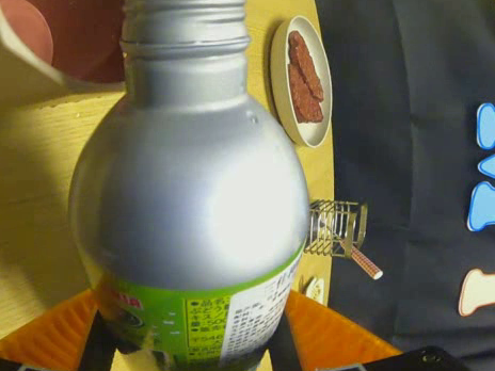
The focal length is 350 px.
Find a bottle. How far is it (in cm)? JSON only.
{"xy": [188, 180], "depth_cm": 7.0}
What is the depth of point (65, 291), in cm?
21.3
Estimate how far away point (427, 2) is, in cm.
58.3
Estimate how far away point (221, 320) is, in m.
0.08
